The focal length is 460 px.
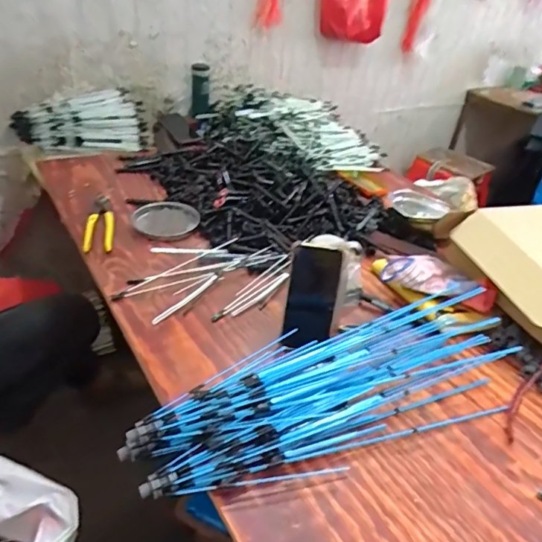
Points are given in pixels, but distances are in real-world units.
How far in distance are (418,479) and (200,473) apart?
0.256 metres

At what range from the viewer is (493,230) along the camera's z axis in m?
0.786

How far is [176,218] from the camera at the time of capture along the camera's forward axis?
3.188 feet

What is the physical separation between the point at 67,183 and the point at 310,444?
2.479 ft

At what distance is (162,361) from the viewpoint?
660mm

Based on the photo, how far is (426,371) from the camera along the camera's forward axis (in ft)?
2.043

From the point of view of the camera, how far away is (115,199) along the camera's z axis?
1010 millimetres

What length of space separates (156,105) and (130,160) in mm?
407

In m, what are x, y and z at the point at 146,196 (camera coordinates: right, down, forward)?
(-0.283, -0.170, 1.052)

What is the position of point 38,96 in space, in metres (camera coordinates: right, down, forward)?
(-0.639, -0.480, 1.274)

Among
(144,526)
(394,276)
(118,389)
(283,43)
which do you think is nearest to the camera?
(394,276)

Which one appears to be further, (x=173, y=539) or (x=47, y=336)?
(x=173, y=539)

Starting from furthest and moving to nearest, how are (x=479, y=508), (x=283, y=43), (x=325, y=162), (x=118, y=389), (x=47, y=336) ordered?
(x=283, y=43) > (x=118, y=389) > (x=325, y=162) > (x=47, y=336) > (x=479, y=508)

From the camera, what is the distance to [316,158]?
1.237 metres

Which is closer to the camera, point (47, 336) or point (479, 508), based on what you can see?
point (479, 508)

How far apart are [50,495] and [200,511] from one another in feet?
1.426

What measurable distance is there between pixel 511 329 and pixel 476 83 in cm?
196.5

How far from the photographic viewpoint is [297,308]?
2.496 feet

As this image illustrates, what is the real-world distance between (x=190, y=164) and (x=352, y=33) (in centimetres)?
90.5

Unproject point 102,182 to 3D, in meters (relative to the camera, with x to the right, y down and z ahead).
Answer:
(-0.389, -0.205, 1.069)

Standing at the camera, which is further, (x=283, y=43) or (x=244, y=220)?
(x=283, y=43)

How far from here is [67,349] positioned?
3.069 ft

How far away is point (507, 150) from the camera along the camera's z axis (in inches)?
100.12
